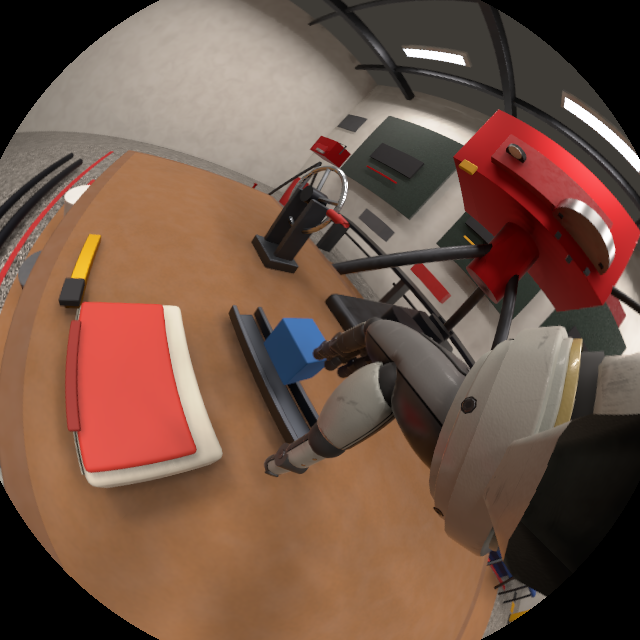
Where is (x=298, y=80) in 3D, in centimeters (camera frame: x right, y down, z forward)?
(-57.0, -635.0, 313.2)

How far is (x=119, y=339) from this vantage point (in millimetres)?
135

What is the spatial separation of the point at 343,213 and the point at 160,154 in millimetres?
4542

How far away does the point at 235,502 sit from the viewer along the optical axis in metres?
0.151

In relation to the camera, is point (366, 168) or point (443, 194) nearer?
point (443, 194)

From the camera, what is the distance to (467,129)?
2.571m

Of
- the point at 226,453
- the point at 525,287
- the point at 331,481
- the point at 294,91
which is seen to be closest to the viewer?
the point at 226,453

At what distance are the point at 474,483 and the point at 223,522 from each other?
0.230 m

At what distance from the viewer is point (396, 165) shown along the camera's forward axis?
3.435m

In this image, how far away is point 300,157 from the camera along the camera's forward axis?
17.758ft

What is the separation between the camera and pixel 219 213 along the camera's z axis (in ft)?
1.811

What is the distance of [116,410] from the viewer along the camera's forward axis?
3.98 inches

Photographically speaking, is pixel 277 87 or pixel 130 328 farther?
pixel 277 87

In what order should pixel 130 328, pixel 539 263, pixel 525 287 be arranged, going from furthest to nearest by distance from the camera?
pixel 525 287, pixel 539 263, pixel 130 328

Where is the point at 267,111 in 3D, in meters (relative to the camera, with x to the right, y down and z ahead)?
(-1.391, -5.526, 3.689)

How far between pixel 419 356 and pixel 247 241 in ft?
1.875

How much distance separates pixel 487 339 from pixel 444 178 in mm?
2974

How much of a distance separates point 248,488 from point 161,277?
1.058 feet

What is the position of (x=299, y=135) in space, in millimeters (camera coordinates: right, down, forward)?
(-607, -5463, 4730)

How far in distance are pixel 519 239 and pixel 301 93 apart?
6.623 meters

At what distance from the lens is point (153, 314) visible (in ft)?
0.582

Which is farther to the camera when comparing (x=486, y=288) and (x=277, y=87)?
(x=277, y=87)

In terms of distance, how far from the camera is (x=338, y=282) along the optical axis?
75.3cm
